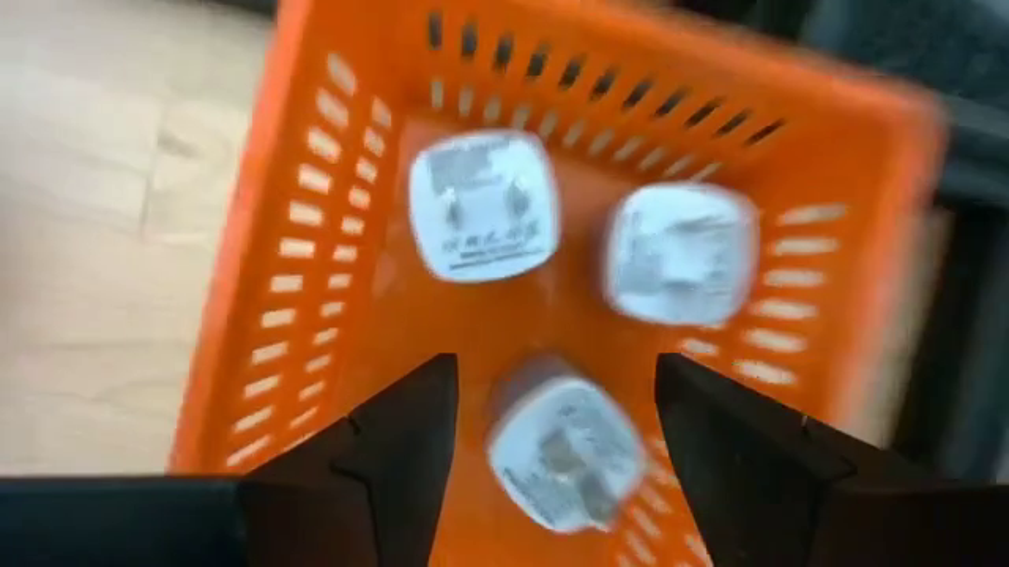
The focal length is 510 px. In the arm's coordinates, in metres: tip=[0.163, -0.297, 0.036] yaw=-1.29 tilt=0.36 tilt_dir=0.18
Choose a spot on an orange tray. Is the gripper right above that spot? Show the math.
Orange tray: at (656, 96)
Spot straight below the gripper: (551, 366)
Offset right in the picture ≈ 0.020 m
Offset up in the picture ≈ 0.057 m
Picture right, in the arm's axes = (cos(yaw), sin(yaw)) = (cos(-1.29), sin(-1.29)) = (0.277, -0.961)
Picture up, in the arm's axes = (-sin(yaw), cos(yaw)) = (0.961, 0.277)
Move = offset right · picture right + offset up · picture up = 0.020 · (0.277, -0.961) + 0.057 · (0.961, 0.277) = (0.060, -0.003) m
Goal = tip + move = (0.163, -0.297) + (0.060, -0.003) = (0.223, -0.300) m
Distance to move = √(0.060² + (-0.003)²) = 0.060 m
Lined up (within 0.02 m)? 0.060 ≥ 0.02, so no
